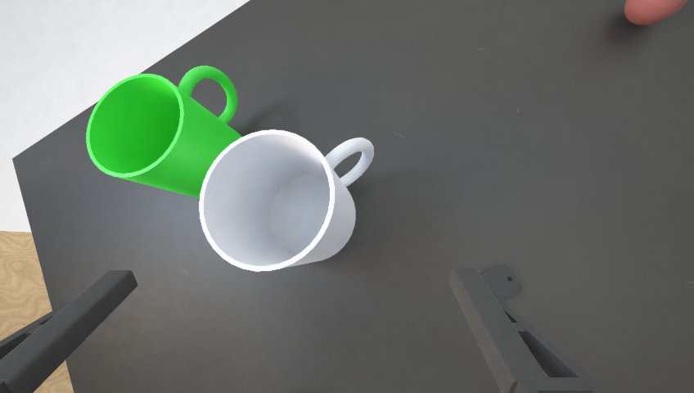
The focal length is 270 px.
Can you tell how far the spot at column 128, row 98 is from the camera? (Unit: centimeters)
22.9 centimeters

How far is the spot at column 158, row 83 away from the mug at column 279, row 201? (Unit: centimeters)
14.1 centimeters

Please report the distance between the lens and the mug at column 279, row 201. (Unit: centimeters)
27.5 centimeters

How far is the spot at column 451, row 318 from the spot at column 542, row 161? (Unit: centimeters)
16.5 centimeters

Would you say the spot at column 516, row 47 or the spot at column 66, row 92 is farther from the camera?
the spot at column 66, row 92

What distance separates the spot at column 516, row 47 from the spot at column 66, row 92? (Unit: centimeters)
210.8 centimeters

Kindly provide the distance between the spot at column 128, row 98 and the spot at column 74, row 38. (Unit: centimeters)
204.6 centimeters

